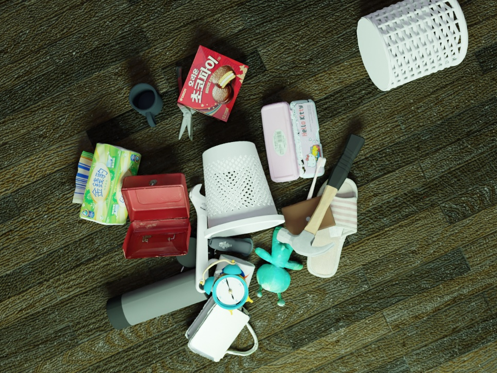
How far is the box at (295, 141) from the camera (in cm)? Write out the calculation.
Edge pixels: (284, 101), (295, 180)
Real span across the view ≈ 20.0 cm
Span in pixels = √((295 − 284)² + (180 − 101)²) = 80 px
Focal length ≈ 480 px
Distance = focal length × real span / span in pixels = 480 × 20.0 / 80 = 120.0 cm
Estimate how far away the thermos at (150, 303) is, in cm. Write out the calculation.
Edge pixels: (108, 317), (195, 285)
Real span across the view ≈ 23.3 cm
Span in pixels = √((195 − 108)² + (317 − 285)²) = 93 px
Distance = focal length × real span / span in pixels = 480 × 23.3 / 93 = 120.3 cm
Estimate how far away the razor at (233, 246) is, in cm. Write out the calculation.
Edge pixels: (208, 246), (253, 247)
Real span across the view ≈ 11.1 cm
Span in pixels = √((253 − 208)² + (247 − 246)²) = 45 px
Distance = focal length × real span / span in pixels = 480 × 11.1 / 45 = 118.4 cm
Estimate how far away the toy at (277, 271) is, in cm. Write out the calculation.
Edge pixels: (278, 226), (278, 306)
Real span across the view ≈ 20.1 cm
Span in pixels = 306 − 226 = 80 px
Distance = focal length × real span / span in pixels = 480 × 20.1 / 80 = 120.6 cm
